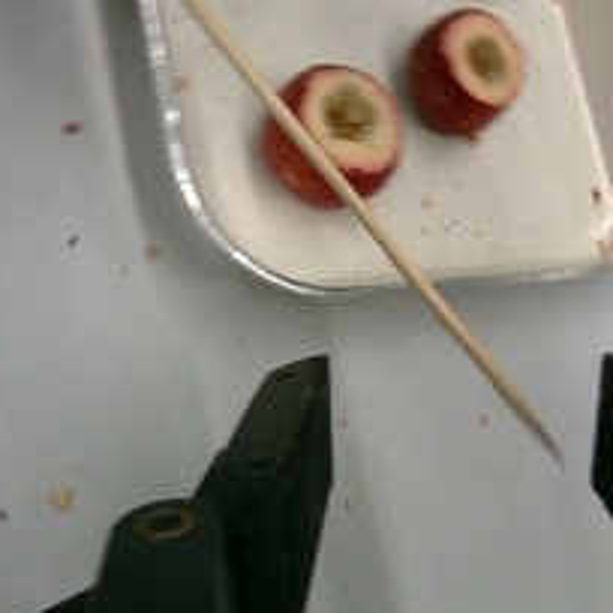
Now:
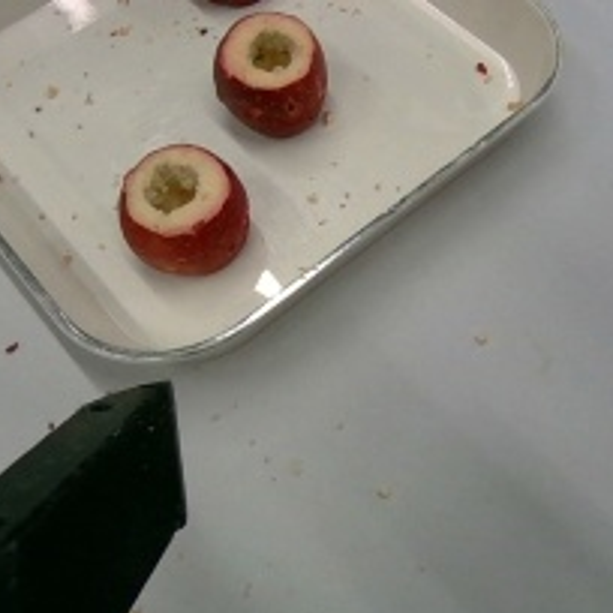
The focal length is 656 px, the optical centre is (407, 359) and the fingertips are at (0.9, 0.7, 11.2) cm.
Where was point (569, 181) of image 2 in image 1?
[606, 335]
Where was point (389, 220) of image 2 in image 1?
[492, 284]
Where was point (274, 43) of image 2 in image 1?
[487, 53]
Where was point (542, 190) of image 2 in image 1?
[586, 329]
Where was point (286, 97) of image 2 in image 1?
[474, 109]
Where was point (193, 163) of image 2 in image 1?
[379, 109]
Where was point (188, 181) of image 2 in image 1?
[356, 116]
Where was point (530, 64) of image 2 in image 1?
out of view
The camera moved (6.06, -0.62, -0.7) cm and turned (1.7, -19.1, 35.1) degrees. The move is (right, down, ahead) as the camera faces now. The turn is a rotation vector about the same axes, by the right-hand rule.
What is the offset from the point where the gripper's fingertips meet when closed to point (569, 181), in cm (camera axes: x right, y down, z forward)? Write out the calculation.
Match in image 1: (606, 335)
Lens distortion: small
Without the rotation = (606, 335) rotated by (-1.7, 19.1, -35.1) degrees = (809, 151)
Shift in x = 809 - 569 = 240 px
Pixels from centre = 809 - 407 = 402 px
Depth = (focal length * move right - pixels from centre * move ahead) / shift = (656 * 6.06 - 402 * (-0.7)) / 240 = (3975.36 - (-281.4)) / 240 = 4256.76 / 240 = 17.7 cm
Right of the camera = (x - centre x) * depth / focal length = (569 - 407) * 17.7 / 656 = 4.4 cm
Down from the camera = (y - centre y) * depth / focal length = (181 - 359) * 17.7 / 656 = -4.8 cm
From the fingertips = (right, down, depth) - fingertips = (4.4, -4.8, 17.7) - (0.9, 0.7, 11.2) = (3.5, -5.5, 6.5) cm
Would closing now pinch that exact spot? no
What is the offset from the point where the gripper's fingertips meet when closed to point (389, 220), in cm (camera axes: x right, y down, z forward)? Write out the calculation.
Match in image 1: (492, 284)
Lens distortion: small
Without the rotation = (492, 284) rotated by (-1.7, 19.1, -35.1) degrees = (657, 190)
Shift in x = 657 - 389 = 268 px
Pixels from centre = 657 - 407 = 250 px
Depth = (focal length * move right - pixels from centre * move ahead) / shift = (656 * 6.06 - 250 * (-0.7)) / 268 = (3975.36 - (-175)) / 268 = 4150.36 / 268 = 15.5 cm
Right of the camera = (x - centre x) * depth / focal length = (389 - 407) * 15.5 / 656 = -0.4 cm
Down from the camera = (y - centre y) * depth / focal length = (220 - 359) * 15.5 / 656 = -3.3 cm
From the fingertips = (right, down, depth) - fingertips = (-0.4, -3.3, 15.5) - (0.9, 0.7, 11.2) = (-1.3, -4.0, 4.3) cm
Would closing now pinch that exact spot? no
